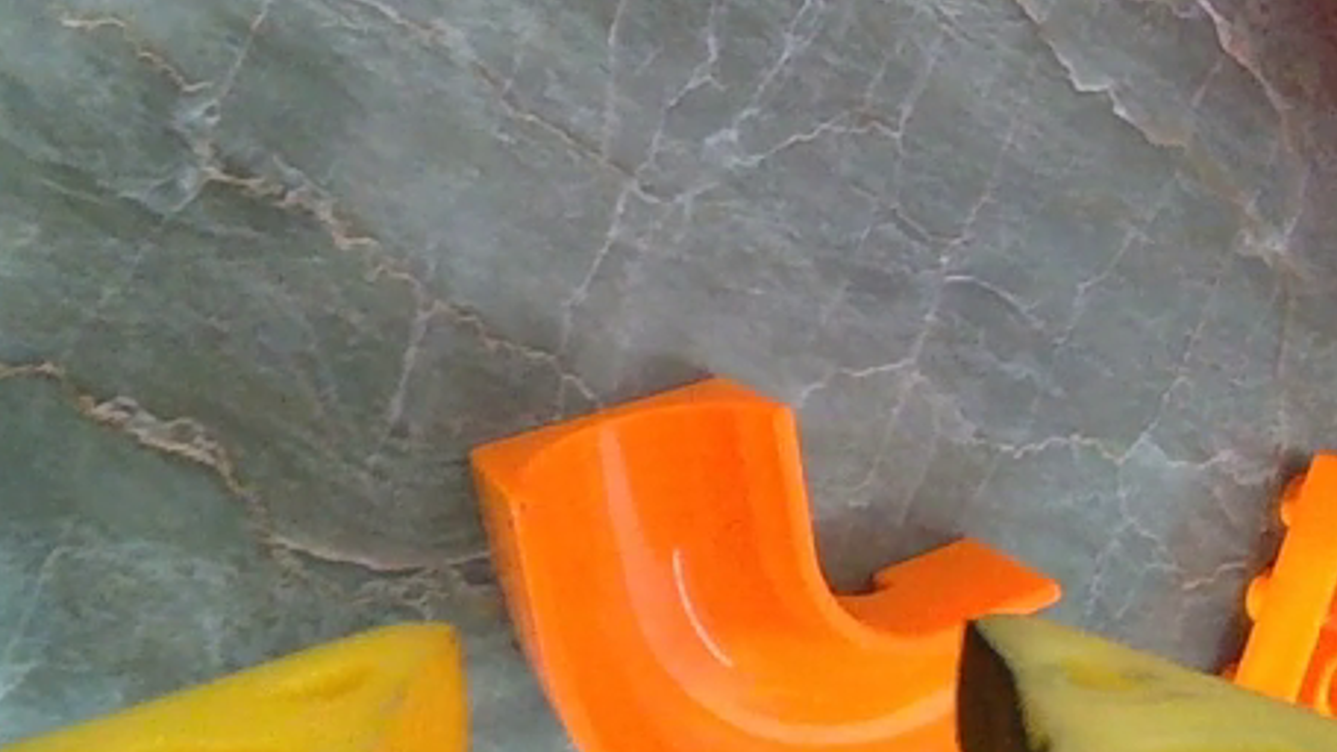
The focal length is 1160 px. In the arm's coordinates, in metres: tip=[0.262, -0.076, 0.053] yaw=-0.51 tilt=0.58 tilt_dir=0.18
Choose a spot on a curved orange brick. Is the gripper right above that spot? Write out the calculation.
Curved orange brick: at (709, 647)
Spot straight below the gripper: (582, 561)
Gap right in the image ~ 0.015 m
Gap up in the image ~ -0.014 m
Image right, in the arm's axes = (cos(yaw), sin(yaw)) = (cos(-0.51), sin(-0.51)) = (0.873, -0.488)
Image up, in the arm's axes = (-sin(yaw), cos(yaw)) = (0.488, 0.873)
Move = gap right * image right + gap up * image up = 0.015 * (0.873, -0.488) + (-0.014) * (0.488, 0.873) = (0.006, -0.020) m
Goal = tip + move = (0.262, -0.076) + (0.006, -0.020) = (0.268, -0.096) m
Length of the move = sqrt(0.006**2 + (-0.020)**2) = 0.021 m
Lined up (within 0.02 m)? 0.021 >= 0.02, so no
